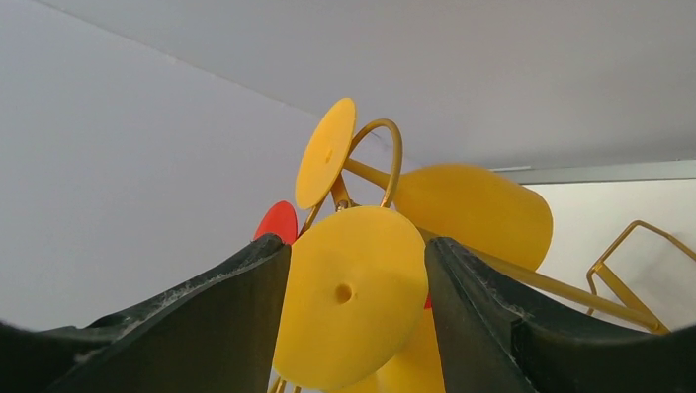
* **how much farther point (660,26) is than point (256,358) (centimeters):** 16.1
* **3D dist point (381,324) to point (89,129) (centimeters):** 59.9
* **point (244,198) farther than point (505,6) by (centimeters):** 36.9
